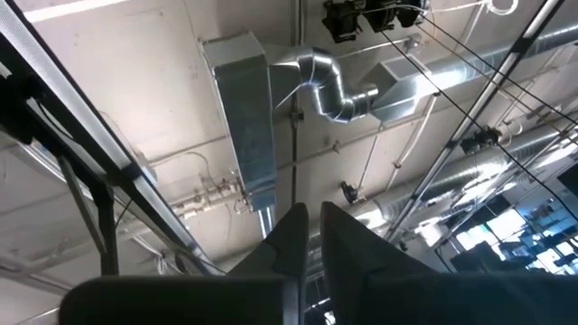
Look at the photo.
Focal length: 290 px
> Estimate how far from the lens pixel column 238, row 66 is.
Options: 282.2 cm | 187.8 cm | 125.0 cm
125.0 cm
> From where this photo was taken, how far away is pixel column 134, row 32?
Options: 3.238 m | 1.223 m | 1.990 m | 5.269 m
1.223 m
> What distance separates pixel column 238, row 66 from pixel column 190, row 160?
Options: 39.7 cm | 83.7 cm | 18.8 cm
83.7 cm
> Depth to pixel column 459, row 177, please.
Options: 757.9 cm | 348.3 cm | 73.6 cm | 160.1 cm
348.3 cm
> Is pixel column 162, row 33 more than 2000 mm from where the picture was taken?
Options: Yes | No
No
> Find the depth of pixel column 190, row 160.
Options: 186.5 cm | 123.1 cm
186.5 cm
